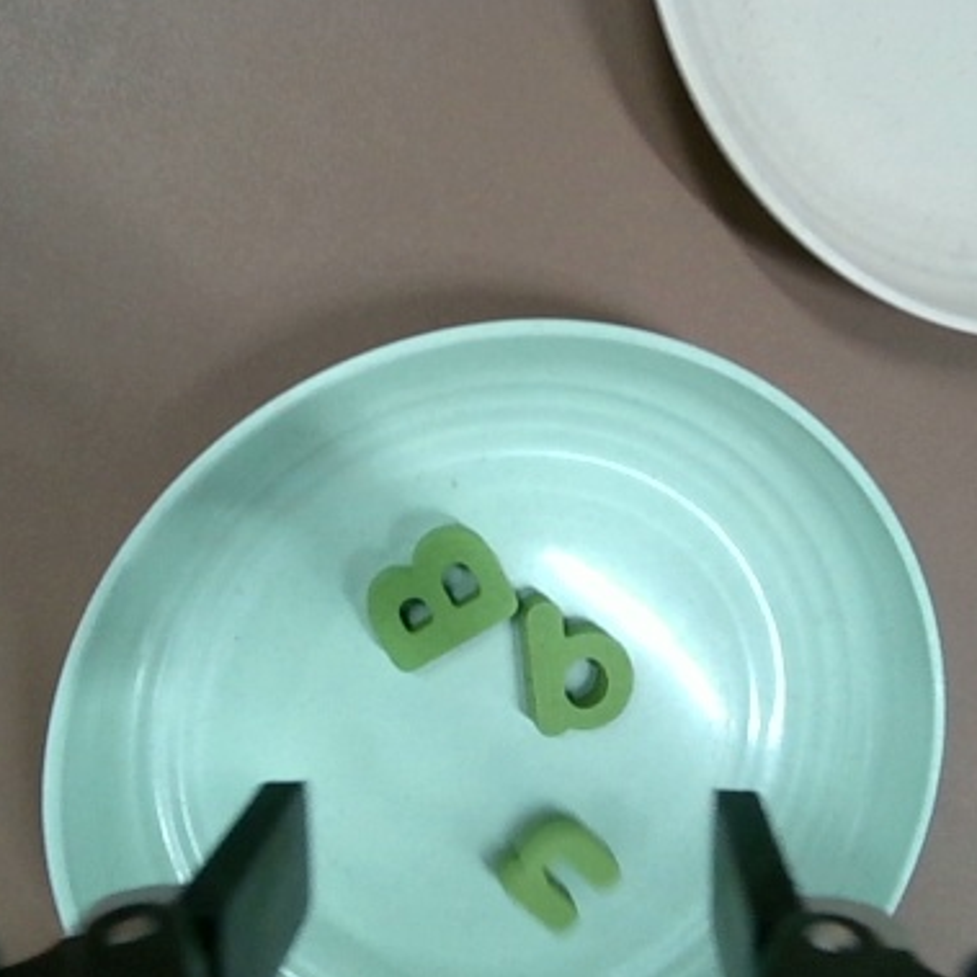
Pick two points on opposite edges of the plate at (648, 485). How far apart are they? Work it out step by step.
Actual size ≈ 19.2 cm
Edges: (55, 705), (942, 705)
Size in pixels = 942 - 55 = 887 px
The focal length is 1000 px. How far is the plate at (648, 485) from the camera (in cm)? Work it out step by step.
Distance = focal length · actual size / size in pixels = 1000 · 19.2 / 887 = 21.6 cm
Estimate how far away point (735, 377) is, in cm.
21.1
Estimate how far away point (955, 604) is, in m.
0.268
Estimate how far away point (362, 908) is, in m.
0.231
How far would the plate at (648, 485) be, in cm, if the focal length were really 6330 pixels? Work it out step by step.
Distance = focal length · actual size / size in pixels = 6330 · 19.2 / 887 = 137.0 cm
